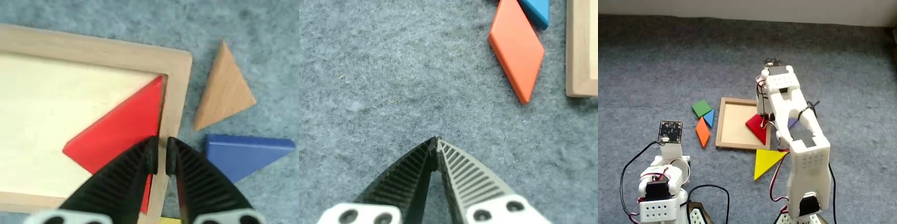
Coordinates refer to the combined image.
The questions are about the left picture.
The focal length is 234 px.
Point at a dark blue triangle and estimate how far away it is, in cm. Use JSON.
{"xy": [244, 153], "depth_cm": 12.5}
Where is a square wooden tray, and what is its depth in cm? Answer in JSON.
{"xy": [94, 46], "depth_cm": 9.6}
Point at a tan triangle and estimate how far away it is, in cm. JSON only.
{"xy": [222, 90], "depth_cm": 10.7}
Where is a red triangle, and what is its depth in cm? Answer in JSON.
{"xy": [121, 126], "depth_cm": 11.7}
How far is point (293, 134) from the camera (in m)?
0.130
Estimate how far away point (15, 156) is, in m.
0.134
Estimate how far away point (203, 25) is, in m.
0.102
